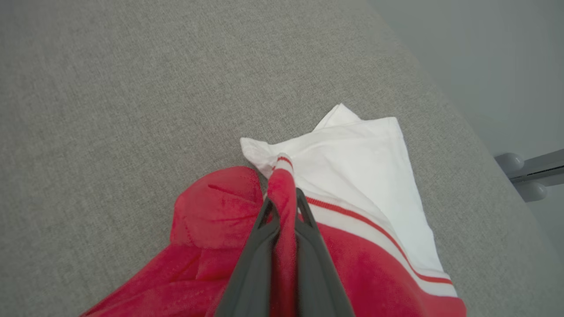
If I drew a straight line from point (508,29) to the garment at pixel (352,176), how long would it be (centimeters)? 41.8 centimeters
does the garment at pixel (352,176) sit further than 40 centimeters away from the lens No
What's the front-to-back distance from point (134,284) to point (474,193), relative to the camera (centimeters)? 6.6 centimeters
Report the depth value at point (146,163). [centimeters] 13.5 centimeters
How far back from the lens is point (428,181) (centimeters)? 17.2 centimeters
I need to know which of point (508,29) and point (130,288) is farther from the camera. Point (508,29)
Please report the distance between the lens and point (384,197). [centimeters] 15.8 centimeters
